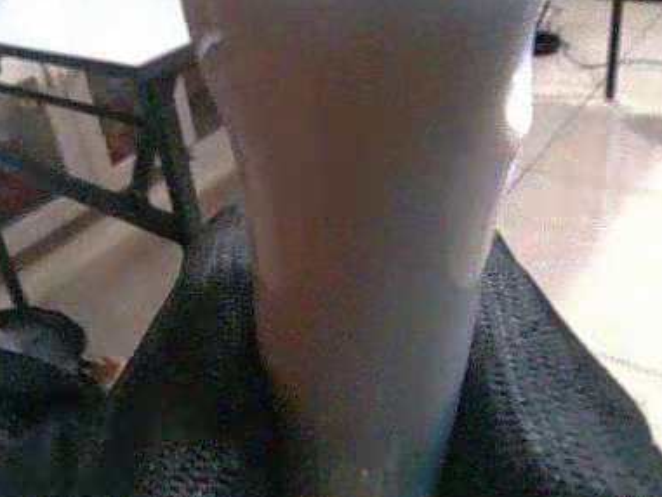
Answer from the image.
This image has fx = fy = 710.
(1) Tell me the distance from the camera to the spot at (325, 473).
Solution: 68mm.
(2) Are the camera and the spot at (447, 477) less than 33mm apart? True or false?
Solution: False.
(3) What's the camera depth reading for the spot at (303, 471)?
Solution: 68mm.
(4) the spot at (205, 329) further than 30mm from cam
True or false?
Solution: True.
(5) Given the spot at (35, 395) and the spot at (188, 332), return the one closer to the camera.
Solution: The spot at (188, 332).
(6) Give me the depth of the spot at (346, 456).
Solution: 66mm.
(7) Let me check the distance from the spot at (188, 332) to the spot at (35, 395).
Solution: 922mm.
